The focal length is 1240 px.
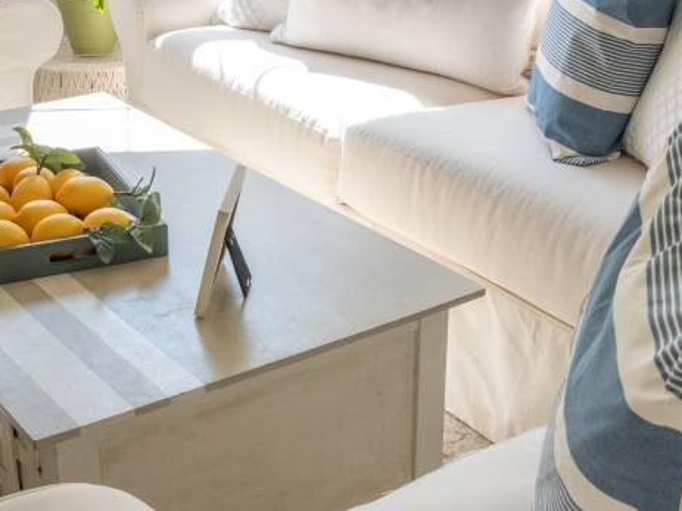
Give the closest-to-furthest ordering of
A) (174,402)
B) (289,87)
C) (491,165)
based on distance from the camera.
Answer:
1. (174,402)
2. (491,165)
3. (289,87)

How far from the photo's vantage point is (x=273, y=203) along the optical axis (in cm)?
214

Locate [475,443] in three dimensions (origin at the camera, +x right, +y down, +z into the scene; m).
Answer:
(0.25, 0.35, 2.33)

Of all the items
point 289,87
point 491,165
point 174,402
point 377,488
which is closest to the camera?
point 174,402

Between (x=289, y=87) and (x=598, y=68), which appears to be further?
(x=289, y=87)

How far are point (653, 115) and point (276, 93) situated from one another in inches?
37.1

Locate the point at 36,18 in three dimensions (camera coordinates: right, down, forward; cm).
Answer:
(-76, -59, 306)

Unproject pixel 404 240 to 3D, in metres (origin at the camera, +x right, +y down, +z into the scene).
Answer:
(0.12, -0.03, 2.44)

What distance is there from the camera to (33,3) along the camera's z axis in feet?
10.0

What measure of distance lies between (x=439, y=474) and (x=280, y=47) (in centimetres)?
182

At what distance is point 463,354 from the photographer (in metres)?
2.35

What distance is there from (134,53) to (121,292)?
1.59m

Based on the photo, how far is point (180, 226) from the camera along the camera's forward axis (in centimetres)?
204

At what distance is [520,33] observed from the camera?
107 inches

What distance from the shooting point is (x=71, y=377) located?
5.25 feet

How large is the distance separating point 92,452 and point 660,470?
0.90m

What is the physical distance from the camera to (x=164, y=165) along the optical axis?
2.31m

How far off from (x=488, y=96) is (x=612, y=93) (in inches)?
24.6

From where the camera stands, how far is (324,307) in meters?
1.78

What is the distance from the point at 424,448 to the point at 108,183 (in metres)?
0.69

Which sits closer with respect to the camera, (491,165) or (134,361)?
(134,361)

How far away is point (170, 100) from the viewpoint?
3153 mm

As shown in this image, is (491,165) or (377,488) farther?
(491,165)
